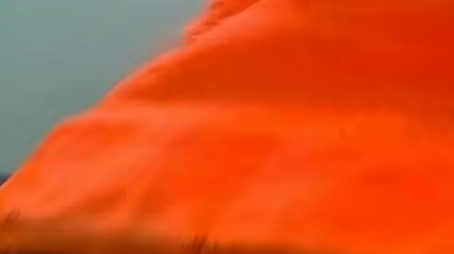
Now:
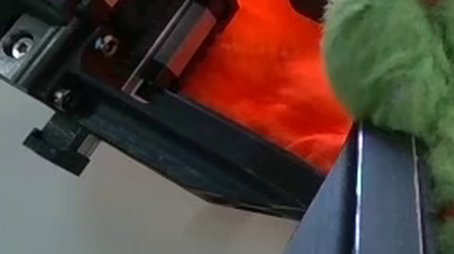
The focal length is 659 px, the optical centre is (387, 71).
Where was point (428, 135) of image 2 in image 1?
moved
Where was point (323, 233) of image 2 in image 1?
on the gripper
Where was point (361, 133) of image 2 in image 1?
on the gripper
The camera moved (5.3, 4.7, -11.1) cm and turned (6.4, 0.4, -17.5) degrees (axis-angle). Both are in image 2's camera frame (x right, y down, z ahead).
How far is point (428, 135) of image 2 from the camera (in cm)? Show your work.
Match in image 1: it moved, so can't triangulate
Depth ~ 7.6 cm
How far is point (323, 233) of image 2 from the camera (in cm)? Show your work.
Match in image 1: it moves with the camera, so can't triangulate
Depth ~ 6.6 cm
